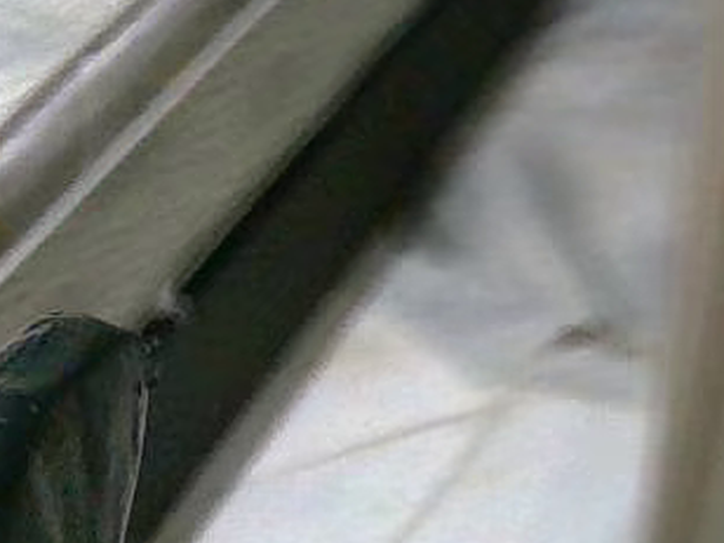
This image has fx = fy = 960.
- estimated depth of pixel (212, 537) (cm): 85.5
- pixel (525, 379) depth (from camera) (cm): 88.4
- camera range to pixel (704, 304) (cm): 27.2
- measured depth of pixel (259, 497) (cm): 87.1
- distance from camera to pixel (238, 506) (cm): 86.8
